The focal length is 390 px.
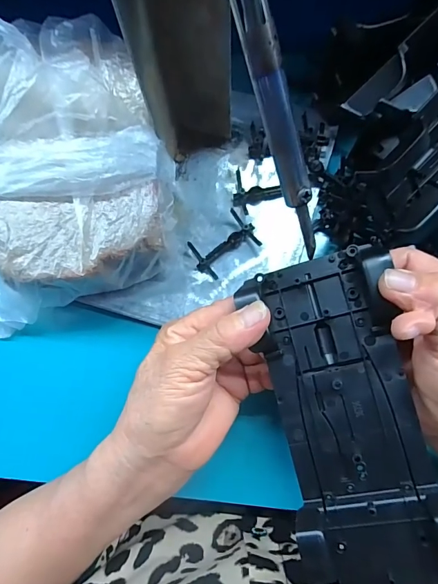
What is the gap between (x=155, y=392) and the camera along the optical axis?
0.198m

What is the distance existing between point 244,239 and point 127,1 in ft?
0.518

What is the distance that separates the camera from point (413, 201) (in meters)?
0.274

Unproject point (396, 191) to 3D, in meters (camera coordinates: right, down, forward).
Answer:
(0.115, -0.064, 0.261)

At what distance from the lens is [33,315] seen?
28.0 cm

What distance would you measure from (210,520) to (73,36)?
0.361m

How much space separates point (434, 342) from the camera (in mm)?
185

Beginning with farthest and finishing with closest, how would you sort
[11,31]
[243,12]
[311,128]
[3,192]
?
[311,128] > [3,192] > [11,31] > [243,12]

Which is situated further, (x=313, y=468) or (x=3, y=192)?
(x=3, y=192)

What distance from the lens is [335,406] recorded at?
20.7 centimetres

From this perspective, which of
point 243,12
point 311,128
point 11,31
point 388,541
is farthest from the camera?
point 311,128

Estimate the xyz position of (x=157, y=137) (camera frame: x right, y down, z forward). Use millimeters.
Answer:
(-41, -100, 262)

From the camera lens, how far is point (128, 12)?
0.611ft

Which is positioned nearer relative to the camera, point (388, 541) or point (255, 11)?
point (255, 11)

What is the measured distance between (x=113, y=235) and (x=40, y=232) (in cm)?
4.8

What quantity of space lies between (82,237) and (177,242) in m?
0.078

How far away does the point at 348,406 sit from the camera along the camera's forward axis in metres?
0.205

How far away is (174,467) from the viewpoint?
0.212 meters

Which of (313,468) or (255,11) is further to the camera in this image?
(313,468)

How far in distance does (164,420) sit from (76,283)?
0.113 meters

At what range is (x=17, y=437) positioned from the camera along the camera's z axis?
27.36 inches

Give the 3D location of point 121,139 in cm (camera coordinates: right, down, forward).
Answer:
(-6.1, -9.5, 25.2)

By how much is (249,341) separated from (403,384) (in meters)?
0.084
